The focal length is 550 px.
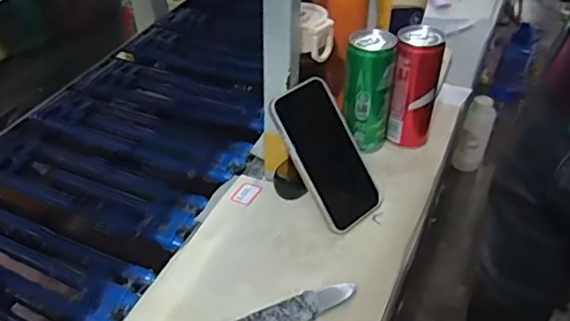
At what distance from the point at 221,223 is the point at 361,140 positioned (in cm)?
20.9

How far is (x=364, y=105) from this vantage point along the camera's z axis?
0.665 metres

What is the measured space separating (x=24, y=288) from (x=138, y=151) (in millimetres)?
279

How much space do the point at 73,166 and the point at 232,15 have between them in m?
0.560

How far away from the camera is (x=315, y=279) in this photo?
55.0 cm

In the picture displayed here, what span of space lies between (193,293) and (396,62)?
1.146ft

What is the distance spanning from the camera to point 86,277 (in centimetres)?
62.8

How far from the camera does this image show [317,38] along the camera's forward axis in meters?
0.598

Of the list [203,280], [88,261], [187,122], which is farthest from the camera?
[187,122]

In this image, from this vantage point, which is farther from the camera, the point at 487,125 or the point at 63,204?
the point at 487,125

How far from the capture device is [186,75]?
1020mm

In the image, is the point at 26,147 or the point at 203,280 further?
the point at 26,147

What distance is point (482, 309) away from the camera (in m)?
0.945

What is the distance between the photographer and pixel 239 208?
62.8 centimetres

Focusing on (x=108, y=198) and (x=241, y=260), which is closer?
(x=241, y=260)

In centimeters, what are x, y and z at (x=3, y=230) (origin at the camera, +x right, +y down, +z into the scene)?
(-37.1, 9.2, 69.2)

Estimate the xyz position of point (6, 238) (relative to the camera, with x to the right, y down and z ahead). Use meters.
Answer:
(-0.359, 0.100, 0.677)

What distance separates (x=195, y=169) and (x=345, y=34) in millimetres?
284

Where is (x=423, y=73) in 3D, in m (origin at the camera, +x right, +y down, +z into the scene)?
(0.158, -0.099, 0.649)

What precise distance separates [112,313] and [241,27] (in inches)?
29.08

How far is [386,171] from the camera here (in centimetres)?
68.1

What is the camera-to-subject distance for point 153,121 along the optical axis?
2.922 feet

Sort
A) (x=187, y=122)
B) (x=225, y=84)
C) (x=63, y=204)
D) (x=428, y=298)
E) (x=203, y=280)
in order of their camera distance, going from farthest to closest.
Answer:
(x=428, y=298) > (x=225, y=84) > (x=187, y=122) > (x=63, y=204) > (x=203, y=280)
